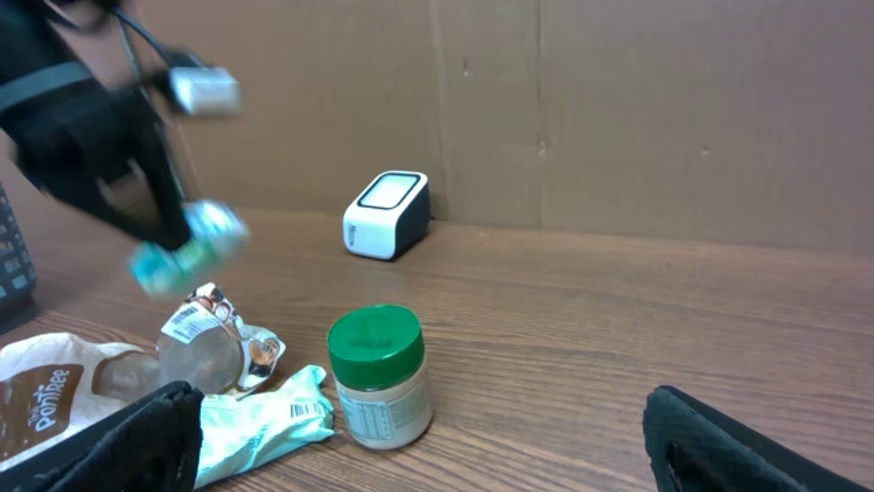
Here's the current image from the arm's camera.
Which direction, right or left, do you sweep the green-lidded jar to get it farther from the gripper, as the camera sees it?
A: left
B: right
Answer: A: left
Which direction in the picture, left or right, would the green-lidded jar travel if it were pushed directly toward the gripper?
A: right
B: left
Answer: A: right
